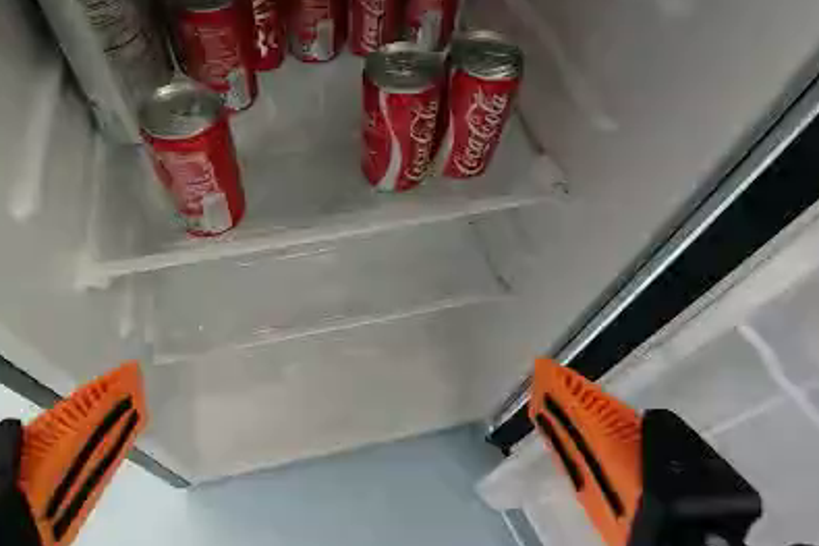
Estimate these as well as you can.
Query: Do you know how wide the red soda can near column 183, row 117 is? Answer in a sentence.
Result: For the red soda can near column 183, row 117, the width is 5.5 centimeters.
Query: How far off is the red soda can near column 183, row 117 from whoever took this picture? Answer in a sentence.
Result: The red soda can near column 183, row 117 appears at a camera distance of 31.7 centimeters.
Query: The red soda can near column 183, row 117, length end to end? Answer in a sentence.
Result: End to end, the red soda can near column 183, row 117 spans about 11.0 centimeters.
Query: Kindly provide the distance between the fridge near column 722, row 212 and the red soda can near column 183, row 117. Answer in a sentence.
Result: From the fridge near column 722, row 212 to the red soda can near column 183, row 117 it is 33.2 centimeters.
